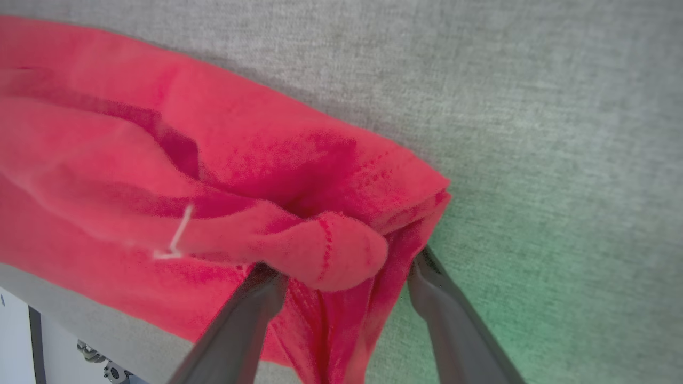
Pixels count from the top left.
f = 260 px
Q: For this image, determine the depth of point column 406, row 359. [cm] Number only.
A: 9.9
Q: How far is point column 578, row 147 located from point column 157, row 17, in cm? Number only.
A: 15.5
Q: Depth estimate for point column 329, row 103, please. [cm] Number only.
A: 8.9
